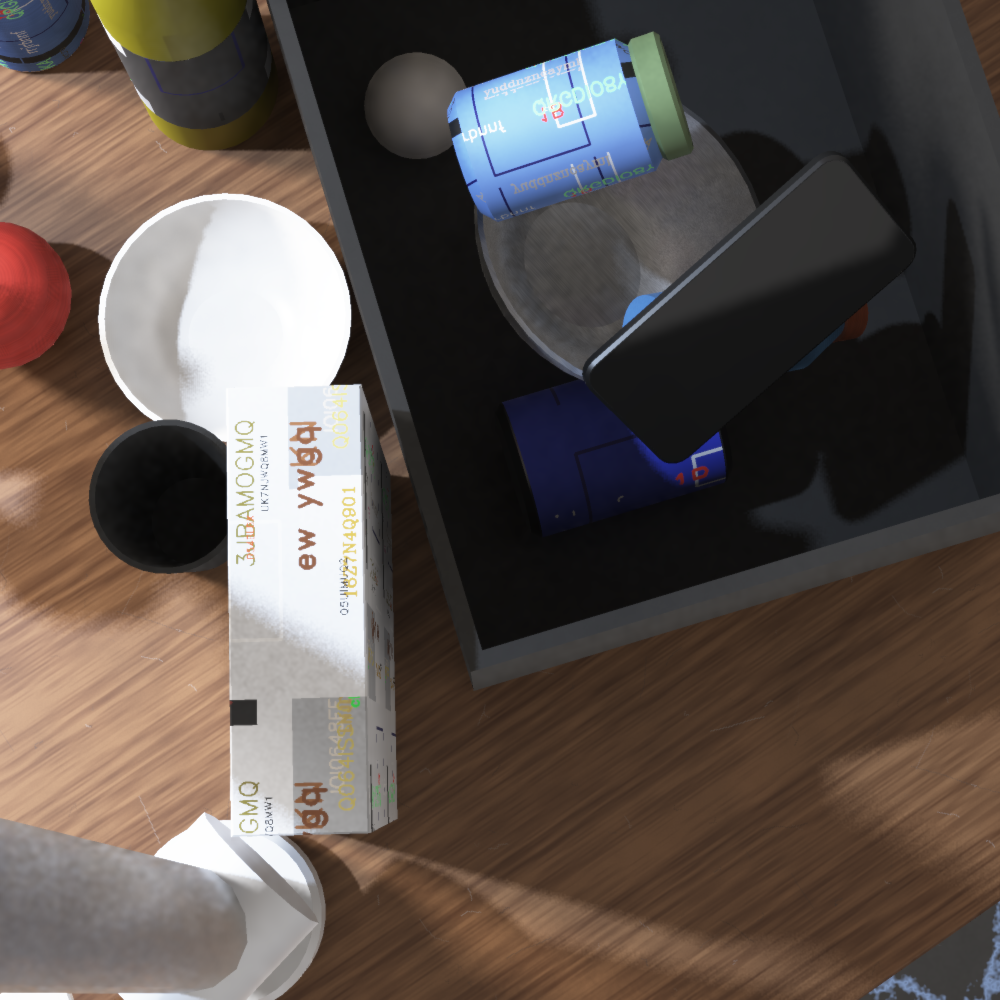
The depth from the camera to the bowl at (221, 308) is 117.3 cm.
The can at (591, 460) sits 109.1 cm from the camera.
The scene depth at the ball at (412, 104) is 113.1 cm.
